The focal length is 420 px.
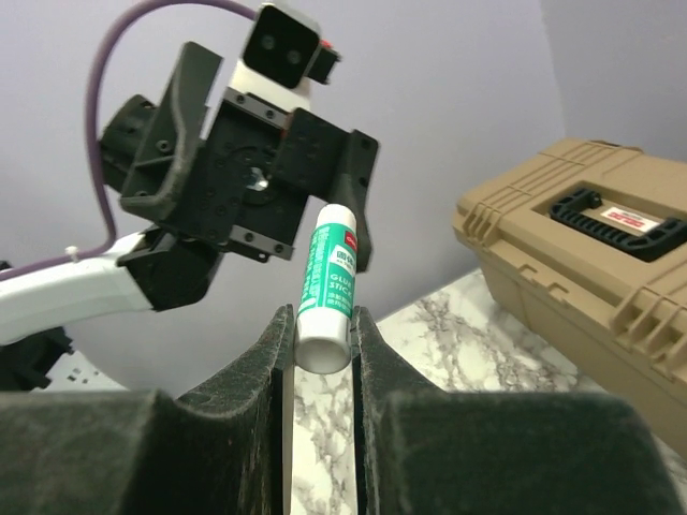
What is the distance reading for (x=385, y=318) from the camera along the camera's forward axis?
833 millimetres

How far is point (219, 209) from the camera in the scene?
0.247 m

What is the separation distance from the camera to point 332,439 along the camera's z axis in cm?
64.3

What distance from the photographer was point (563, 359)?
58.8 cm

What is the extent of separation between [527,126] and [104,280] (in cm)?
73.5

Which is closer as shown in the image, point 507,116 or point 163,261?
point 163,261

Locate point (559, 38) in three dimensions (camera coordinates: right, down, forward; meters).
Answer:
(0.355, -0.371, 0.693)

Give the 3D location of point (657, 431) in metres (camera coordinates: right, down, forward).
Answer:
(0.339, 0.187, 0.454)

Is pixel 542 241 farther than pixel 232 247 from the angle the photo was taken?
Yes

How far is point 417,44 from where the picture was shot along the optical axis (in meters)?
0.672

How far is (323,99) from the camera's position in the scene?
0.674 metres

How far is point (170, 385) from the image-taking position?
2.758ft

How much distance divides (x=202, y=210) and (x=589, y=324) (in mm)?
371

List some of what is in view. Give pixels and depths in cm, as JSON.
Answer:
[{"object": "tan toolbox", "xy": [585, 268], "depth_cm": 41.3}, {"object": "green-and-white glue stick", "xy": [329, 282], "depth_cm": 14.5}]

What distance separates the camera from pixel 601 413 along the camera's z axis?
32 mm

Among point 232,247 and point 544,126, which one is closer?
point 232,247

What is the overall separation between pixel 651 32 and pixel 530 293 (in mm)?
378

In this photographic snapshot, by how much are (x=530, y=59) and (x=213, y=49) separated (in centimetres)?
53.0
